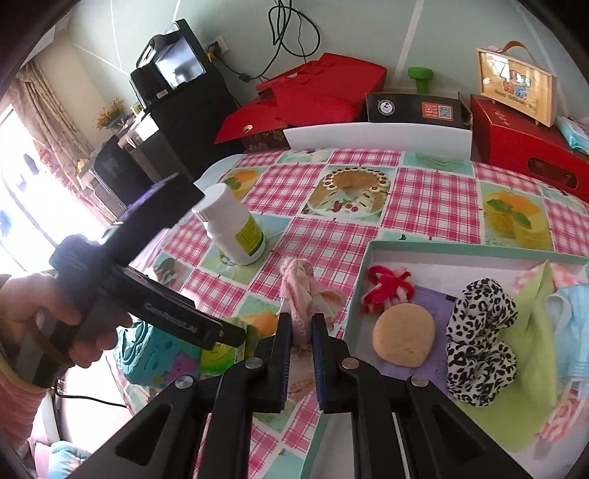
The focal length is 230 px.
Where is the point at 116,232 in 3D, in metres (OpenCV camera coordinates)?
(-0.106, -0.016, 0.100)

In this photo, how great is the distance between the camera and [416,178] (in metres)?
0.274

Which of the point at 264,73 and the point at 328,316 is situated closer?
the point at 328,316

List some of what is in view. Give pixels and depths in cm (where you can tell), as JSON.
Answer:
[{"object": "pink fuzzy cloth", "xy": [300, 291], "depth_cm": 11.4}, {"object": "white bottle", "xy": [234, 228], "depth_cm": 25.0}, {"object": "black box", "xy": [416, 107], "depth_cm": 29.1}, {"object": "leopard-print cloth", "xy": [479, 332], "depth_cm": 11.2}, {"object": "red-and-white yarn toy", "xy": [387, 287], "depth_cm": 18.1}, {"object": "light green cloth", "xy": [534, 332]}]

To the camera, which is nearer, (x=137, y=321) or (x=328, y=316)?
(x=328, y=316)

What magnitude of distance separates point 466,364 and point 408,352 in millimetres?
46

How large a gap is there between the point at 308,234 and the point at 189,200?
177mm

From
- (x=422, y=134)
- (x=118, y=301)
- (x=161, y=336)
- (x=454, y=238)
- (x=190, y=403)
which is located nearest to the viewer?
(x=190, y=403)

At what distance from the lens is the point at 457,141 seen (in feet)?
0.922

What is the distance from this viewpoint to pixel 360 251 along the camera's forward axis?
0.808 ft

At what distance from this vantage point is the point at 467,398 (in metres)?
0.103

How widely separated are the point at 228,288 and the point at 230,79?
2.893 feet

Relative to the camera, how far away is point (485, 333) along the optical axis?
0.378 feet

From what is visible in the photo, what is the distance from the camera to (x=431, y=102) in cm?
27.1

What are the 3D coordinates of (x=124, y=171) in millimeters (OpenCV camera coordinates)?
(-572, -291, 537)

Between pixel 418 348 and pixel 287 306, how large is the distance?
10.3cm

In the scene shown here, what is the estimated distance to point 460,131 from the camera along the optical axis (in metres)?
0.265

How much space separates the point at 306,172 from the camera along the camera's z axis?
36.8cm
